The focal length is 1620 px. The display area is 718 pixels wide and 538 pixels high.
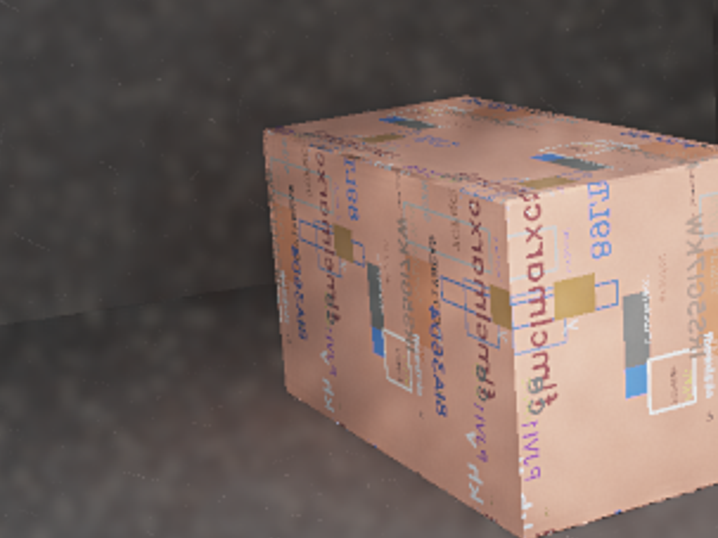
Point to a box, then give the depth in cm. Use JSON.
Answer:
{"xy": [522, 304], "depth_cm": 33.0}

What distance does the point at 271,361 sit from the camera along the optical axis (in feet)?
1.558

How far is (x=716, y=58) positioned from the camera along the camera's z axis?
588mm

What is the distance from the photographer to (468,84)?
22.20 inches

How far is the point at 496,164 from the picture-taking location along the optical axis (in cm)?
35.9

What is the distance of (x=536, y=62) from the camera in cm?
57.0
